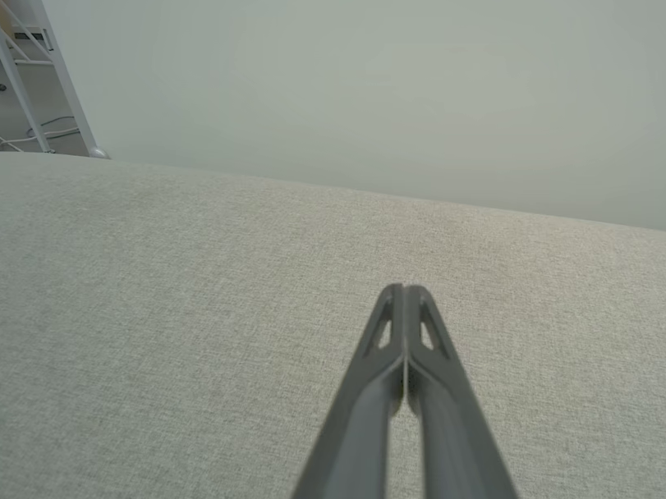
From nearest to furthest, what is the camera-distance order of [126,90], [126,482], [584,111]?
[126,482] < [584,111] < [126,90]

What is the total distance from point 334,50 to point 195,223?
349 mm

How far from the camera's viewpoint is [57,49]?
74.7 cm

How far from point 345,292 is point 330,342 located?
49 millimetres

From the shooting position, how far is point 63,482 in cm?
21.5

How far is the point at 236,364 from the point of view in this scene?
261 mm

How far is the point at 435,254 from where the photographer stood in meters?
0.349

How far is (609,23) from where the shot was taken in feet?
1.473

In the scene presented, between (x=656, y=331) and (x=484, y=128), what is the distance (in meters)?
0.389

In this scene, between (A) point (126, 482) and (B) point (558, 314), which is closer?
(A) point (126, 482)

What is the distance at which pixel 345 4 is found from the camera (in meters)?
0.545

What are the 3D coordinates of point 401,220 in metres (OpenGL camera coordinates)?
(0.070, 0.029, -0.404)

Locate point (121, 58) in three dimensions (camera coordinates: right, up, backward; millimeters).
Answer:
(-346, 315, -715)

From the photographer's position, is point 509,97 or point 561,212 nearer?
point 509,97

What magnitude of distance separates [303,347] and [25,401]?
16.1 centimetres

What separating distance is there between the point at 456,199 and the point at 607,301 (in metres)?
0.381

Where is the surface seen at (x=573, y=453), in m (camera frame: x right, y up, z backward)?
(0.134, -0.115, -0.205)

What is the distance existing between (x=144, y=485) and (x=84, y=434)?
0.163ft

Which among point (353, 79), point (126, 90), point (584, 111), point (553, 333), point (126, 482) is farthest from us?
point (126, 90)

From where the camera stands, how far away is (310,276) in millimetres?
326

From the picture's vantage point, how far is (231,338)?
279 mm

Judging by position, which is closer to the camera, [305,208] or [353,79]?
[305,208]

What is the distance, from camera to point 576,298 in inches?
11.78
